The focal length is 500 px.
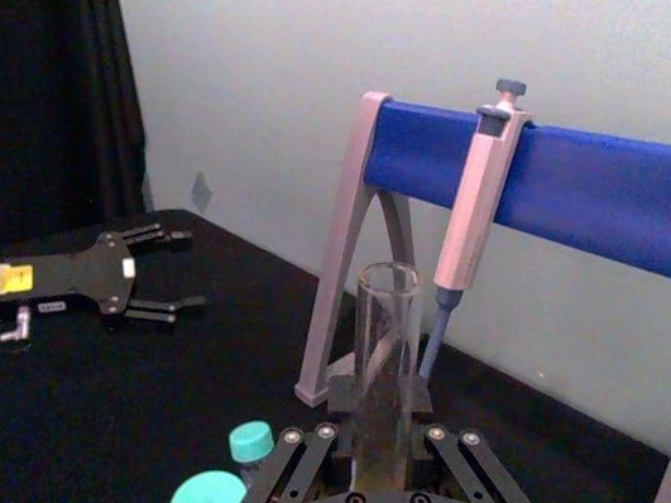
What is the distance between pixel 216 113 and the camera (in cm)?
77.5

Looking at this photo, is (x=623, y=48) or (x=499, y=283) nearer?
(x=623, y=48)

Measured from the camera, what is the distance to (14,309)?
1.230 ft

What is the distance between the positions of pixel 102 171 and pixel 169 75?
256 mm

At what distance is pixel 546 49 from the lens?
0.39 m

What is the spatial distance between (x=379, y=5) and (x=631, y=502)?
49.2cm

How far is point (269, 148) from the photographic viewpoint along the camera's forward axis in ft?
2.30

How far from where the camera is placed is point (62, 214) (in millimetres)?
992

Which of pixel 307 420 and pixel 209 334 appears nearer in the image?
pixel 307 420

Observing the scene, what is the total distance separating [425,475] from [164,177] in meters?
0.92

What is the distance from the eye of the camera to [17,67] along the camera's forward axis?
865 millimetres

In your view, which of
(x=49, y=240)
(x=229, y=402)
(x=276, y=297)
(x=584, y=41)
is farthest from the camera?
(x=49, y=240)

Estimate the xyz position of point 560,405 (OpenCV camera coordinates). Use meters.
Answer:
(0.210, 0.144, 0.460)

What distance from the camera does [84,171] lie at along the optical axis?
0.99 meters

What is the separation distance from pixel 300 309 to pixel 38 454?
298 mm

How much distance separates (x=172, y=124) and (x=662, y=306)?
0.79m

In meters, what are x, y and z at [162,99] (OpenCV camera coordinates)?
(-0.307, -0.271, 0.884)

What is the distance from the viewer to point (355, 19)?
20.71 inches

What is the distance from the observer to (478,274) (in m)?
0.50

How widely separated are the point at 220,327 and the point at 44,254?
355mm

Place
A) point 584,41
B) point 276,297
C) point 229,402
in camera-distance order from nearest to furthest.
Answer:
point 584,41, point 229,402, point 276,297

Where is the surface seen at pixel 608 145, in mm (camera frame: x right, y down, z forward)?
(157, -61, 276)

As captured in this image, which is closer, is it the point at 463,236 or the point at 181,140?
the point at 463,236
